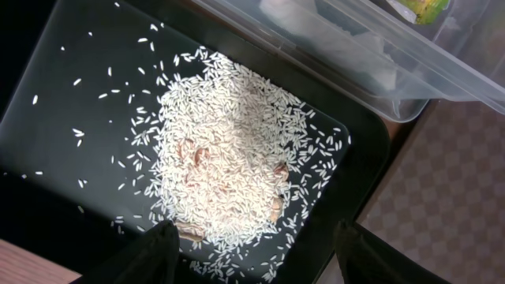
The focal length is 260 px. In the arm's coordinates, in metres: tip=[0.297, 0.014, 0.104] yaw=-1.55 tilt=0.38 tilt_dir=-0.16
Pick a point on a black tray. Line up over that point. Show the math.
Black tray: pixel (37, 148)
Spot straight below the gripper: (243, 174)
Offset right in the picture: about -0.160 m
Offset up in the picture: about 0.019 m
Picture right, in the arm's axes = (cos(yaw), sin(yaw)) = (cos(-1.55), sin(-1.55)) = (0.021, -1.000)
Picture up, in the arm's axes = (-sin(yaw), cos(yaw)) = (1.000, 0.021)
Move = offset right * picture right + offset up * picture up = -0.160 * (0.021, -1.000) + 0.019 * (1.000, 0.021) = (0.016, 0.160) m
Goal = tip + move = (0.297, 0.014) + (0.016, 0.160) = (0.313, 0.174) m
Length of the move = sqrt(0.016^2 + 0.160^2) = 0.161 m
Lined up already (within 0.02 m)? 0.161 >= 0.02, so no
